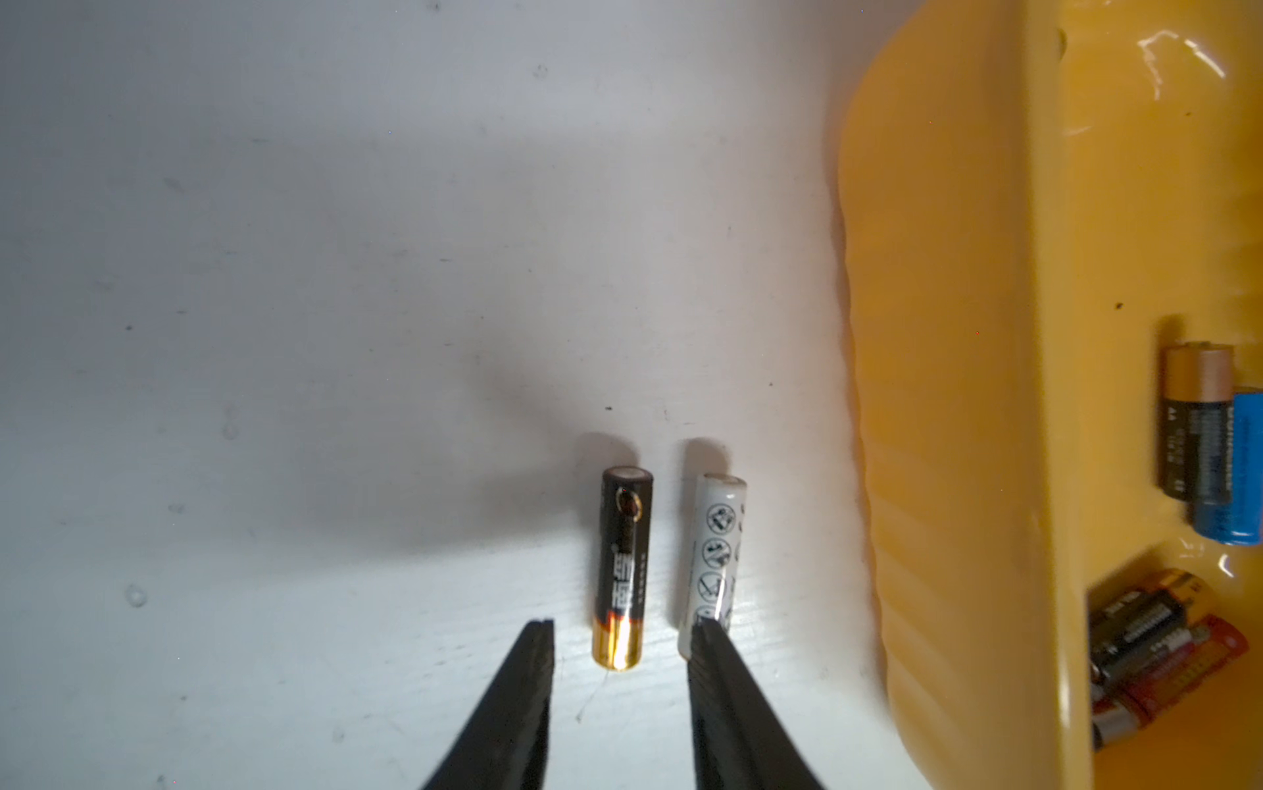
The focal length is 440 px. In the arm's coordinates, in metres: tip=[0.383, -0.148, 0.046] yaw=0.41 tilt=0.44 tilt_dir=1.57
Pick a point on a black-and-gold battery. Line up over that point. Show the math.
Black-and-gold battery: pixel (622, 575)
Going straight down, the gripper lands at: (611, 588)
Offset right in the picture ≈ 0.003 m
Offset up in the picture ≈ 0.003 m
Picture right, in the arm's axes = (cos(yaw), sin(yaw)) = (cos(0.41), sin(0.41)) = (0.917, 0.399)
Picture up, in the arm's axes = (-sin(yaw), cos(yaw)) = (-0.399, 0.917)
Move = offset right × picture right + offset up × picture up = 0.003 × (0.917, 0.399) + 0.003 × (-0.399, 0.917) = (0.002, 0.004) m
Target = tip + move = (0.383, -0.148) + (0.002, 0.004) = (0.385, -0.144) m
Length of the move = √(0.002² + 0.004²) = 0.004 m
Lined up already (within 0.02 m)? 0.004 < 0.02, so yes
